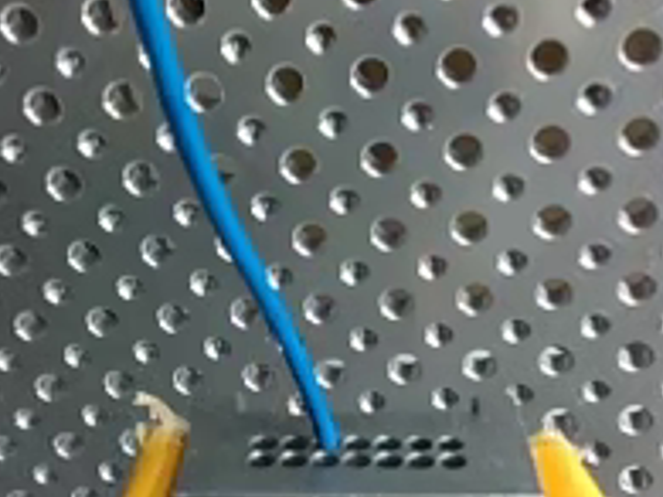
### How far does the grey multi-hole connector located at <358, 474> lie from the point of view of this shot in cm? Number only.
10.4

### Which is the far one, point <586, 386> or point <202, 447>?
point <586, 386>

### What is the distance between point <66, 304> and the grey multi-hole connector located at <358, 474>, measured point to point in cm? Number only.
18.6

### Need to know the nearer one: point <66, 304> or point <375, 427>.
point <375, 427>

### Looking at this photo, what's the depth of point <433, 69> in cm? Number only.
23.4

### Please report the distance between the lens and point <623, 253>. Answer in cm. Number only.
24.8

